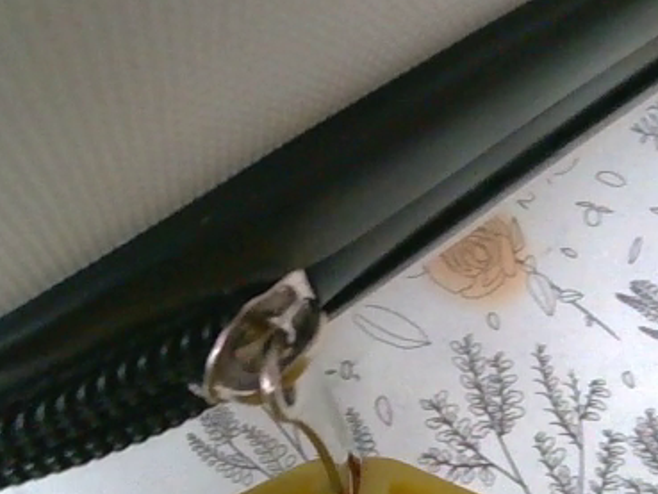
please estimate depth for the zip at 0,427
7.3 centimeters

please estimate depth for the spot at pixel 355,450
16.6 centimeters

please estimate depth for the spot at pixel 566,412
17.3 centimeters

